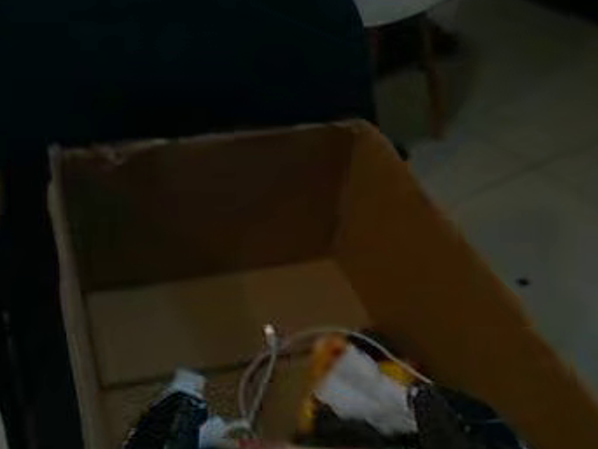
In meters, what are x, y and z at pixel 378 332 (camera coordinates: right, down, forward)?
(0.074, 0.102, 0.675)

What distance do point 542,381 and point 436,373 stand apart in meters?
0.13

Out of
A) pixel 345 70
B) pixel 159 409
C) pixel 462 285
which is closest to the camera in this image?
pixel 159 409

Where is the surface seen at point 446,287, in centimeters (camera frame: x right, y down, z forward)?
(11.9, 5.2, 59.1)

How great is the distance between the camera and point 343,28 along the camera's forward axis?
0.71 metres

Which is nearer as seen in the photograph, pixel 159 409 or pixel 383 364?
pixel 159 409

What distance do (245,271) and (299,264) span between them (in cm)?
6.1

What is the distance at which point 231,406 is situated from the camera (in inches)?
24.37

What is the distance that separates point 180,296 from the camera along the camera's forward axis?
2.379ft

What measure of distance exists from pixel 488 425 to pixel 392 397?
0.48m

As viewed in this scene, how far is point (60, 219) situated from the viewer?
54.0cm

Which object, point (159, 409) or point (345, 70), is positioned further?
point (345, 70)

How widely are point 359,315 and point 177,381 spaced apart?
20.1cm

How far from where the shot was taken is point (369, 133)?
69.9 centimetres

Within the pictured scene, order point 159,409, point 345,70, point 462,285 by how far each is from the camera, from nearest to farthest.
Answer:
1. point 159,409
2. point 462,285
3. point 345,70

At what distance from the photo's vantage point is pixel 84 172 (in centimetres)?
63.1

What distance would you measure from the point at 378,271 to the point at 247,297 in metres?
0.14

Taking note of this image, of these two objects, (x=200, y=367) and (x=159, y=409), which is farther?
(x=200, y=367)

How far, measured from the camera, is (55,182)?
22.79 inches

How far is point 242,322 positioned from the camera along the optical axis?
27.69 inches

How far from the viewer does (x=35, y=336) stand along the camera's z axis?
0.65 metres

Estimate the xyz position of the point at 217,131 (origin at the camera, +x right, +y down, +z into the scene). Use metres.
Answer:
(-0.077, -0.086, 0.684)

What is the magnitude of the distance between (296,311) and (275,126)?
184mm
